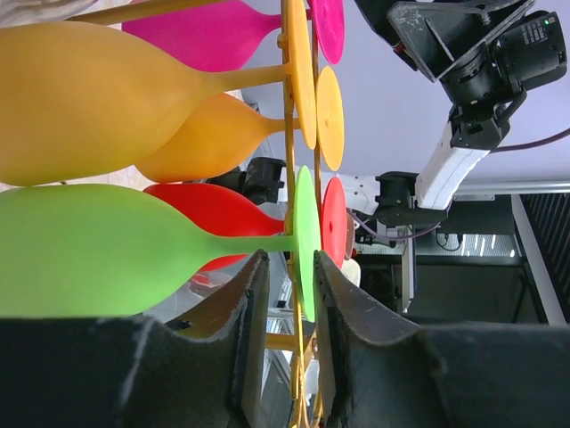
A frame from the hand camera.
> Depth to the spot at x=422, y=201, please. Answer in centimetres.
62.4
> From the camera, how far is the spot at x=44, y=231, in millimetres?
159
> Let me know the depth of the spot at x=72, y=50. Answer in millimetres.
149
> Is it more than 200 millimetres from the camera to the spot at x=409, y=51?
Yes.
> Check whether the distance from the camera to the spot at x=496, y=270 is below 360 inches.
Yes.
